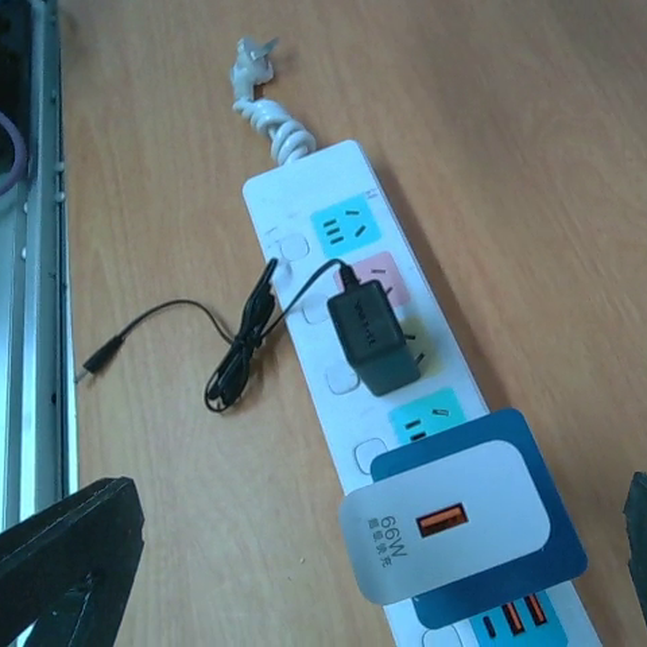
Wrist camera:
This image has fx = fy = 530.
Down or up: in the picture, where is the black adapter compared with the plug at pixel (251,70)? Down
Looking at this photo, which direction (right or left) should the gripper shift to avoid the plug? Right
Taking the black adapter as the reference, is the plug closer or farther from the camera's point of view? Farther
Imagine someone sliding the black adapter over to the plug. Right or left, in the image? Left
